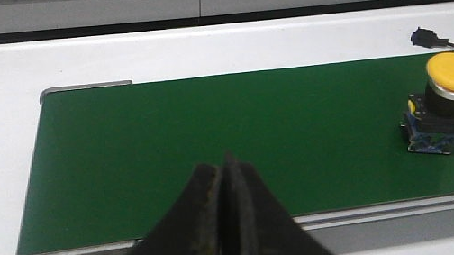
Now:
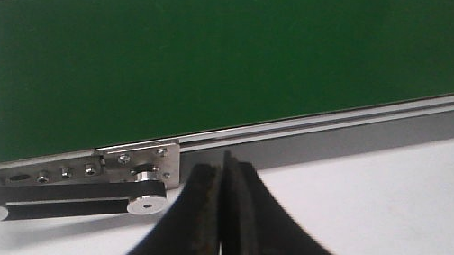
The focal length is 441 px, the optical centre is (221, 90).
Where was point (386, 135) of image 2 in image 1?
[424, 227]
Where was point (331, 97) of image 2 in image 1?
[366, 190]
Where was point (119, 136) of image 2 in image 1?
hidden
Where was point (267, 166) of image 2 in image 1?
out of view
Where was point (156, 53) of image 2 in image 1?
[194, 143]
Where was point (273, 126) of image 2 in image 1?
[308, 219]
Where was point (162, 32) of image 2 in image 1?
[200, 123]
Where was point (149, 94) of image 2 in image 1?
hidden
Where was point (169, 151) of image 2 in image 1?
hidden
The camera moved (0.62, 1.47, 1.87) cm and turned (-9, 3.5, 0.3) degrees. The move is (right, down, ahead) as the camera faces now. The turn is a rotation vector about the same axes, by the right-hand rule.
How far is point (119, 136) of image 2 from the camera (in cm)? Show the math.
Match in image 1: hidden, so can't triangulate
Estimated depth: about 28.7 cm
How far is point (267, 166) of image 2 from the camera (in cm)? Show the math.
Match in image 1: out of view, so can't triangulate
Estimated depth: about 35.5 cm
